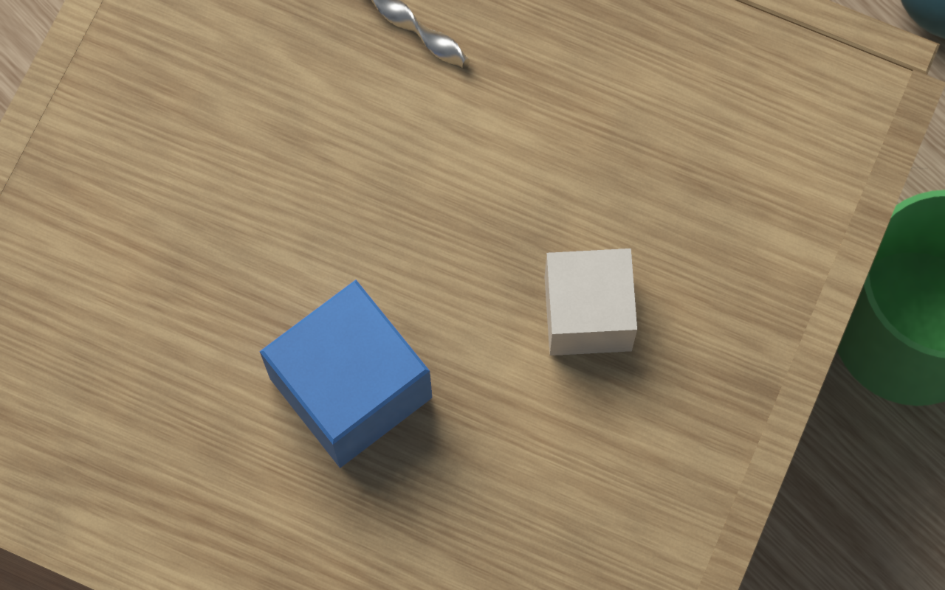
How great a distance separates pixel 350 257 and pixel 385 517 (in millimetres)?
99

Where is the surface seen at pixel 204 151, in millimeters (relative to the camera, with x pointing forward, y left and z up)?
(845, 101, 54)

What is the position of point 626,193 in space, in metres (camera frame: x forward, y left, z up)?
(0.840, -0.058, 0.038)

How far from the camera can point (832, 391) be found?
1.110m

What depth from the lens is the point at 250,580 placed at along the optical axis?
2.624 ft

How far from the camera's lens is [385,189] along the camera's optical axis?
2.759 feet

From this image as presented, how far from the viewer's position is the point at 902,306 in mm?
1118

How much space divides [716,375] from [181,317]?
0.650 feet

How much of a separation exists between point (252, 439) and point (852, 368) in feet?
1.299

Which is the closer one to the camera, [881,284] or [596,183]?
[596,183]

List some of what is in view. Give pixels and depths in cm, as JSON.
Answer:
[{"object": "block", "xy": [348, 373], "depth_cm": 77.7}]

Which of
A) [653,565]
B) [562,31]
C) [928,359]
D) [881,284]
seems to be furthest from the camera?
[881,284]

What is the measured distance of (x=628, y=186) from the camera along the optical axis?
33.10 inches

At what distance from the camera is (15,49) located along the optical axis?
1.163m

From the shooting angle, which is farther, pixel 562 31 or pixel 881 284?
pixel 881 284

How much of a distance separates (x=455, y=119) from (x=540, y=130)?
32 millimetres

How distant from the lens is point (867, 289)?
3.374 ft

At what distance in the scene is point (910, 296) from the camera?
1120mm
